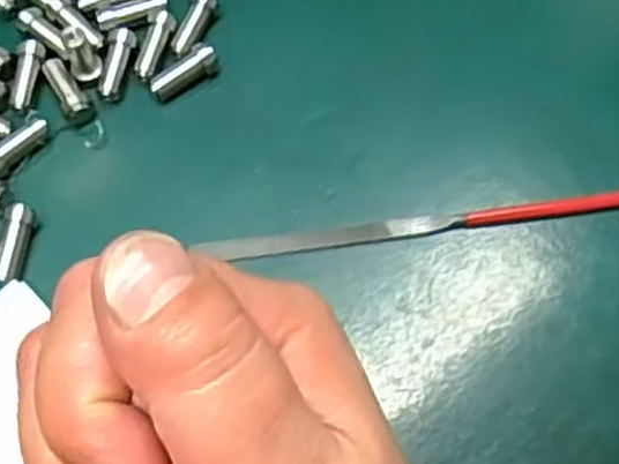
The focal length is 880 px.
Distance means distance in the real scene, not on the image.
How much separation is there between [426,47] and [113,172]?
0.422 feet

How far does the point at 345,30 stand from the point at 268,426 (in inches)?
9.09

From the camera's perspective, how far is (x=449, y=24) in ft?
1.143

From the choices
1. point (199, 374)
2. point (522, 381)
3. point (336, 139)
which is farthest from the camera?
point (336, 139)

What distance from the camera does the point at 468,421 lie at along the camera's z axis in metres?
0.288

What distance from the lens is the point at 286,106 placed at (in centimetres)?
33.2

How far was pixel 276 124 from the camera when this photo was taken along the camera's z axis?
0.329 metres

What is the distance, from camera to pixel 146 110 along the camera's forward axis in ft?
1.083

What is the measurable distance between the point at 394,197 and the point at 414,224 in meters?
0.013

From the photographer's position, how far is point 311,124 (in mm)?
329

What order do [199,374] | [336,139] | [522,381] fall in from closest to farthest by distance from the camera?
[199,374] → [522,381] → [336,139]

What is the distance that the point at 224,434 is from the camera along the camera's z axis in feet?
0.460

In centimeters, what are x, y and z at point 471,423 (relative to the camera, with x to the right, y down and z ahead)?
(5.3, 6.2, 28.7)

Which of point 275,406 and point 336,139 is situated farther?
point 336,139

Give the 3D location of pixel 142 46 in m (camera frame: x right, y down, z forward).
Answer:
(-0.063, -0.070, 0.333)

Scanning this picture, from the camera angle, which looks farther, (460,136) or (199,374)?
(460,136)

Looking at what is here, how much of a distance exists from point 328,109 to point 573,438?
14.5cm

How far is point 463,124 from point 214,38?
0.101 metres

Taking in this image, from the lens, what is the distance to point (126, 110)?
0.330 m

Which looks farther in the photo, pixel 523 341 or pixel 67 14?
pixel 67 14

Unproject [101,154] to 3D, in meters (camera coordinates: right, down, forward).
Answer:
(-0.076, -0.029, 0.324)

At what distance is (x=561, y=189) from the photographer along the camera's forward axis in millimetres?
315

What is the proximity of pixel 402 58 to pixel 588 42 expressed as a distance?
0.073 meters
